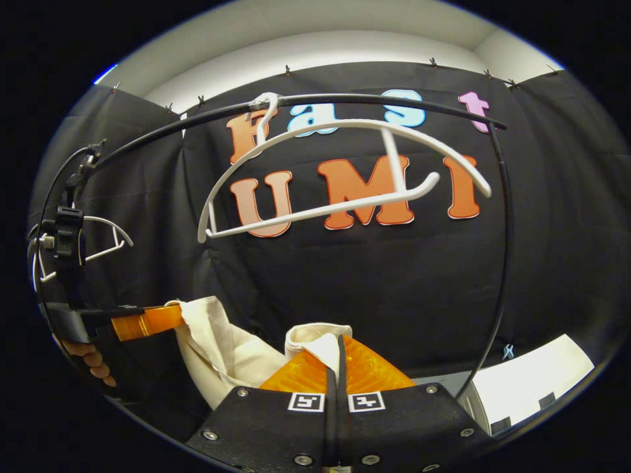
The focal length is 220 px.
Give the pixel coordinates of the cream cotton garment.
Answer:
[220, 341]

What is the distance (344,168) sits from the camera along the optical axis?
85.2 cm

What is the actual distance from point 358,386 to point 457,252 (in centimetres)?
97.1

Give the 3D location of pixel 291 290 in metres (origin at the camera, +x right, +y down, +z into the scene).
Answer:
(-0.117, 0.286, 0.959)

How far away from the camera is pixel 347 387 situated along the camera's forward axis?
0.244 ft

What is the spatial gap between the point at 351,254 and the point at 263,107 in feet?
2.42

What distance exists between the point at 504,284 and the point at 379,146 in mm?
773

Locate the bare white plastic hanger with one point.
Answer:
[338, 171]

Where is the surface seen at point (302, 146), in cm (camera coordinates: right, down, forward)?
(-6.6, -47.0, 88.2)

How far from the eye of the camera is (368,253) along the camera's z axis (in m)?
0.87

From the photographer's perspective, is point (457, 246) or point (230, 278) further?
point (230, 278)

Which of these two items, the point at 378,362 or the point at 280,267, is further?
the point at 280,267

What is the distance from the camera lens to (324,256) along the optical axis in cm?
89.7

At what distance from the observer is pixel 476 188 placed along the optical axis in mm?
740

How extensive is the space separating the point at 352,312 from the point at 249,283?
0.56 metres

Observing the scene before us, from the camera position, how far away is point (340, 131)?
0.83 metres

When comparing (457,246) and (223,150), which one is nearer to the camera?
(457,246)

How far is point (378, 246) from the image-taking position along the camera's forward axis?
2.811ft

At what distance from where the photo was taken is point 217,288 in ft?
3.45
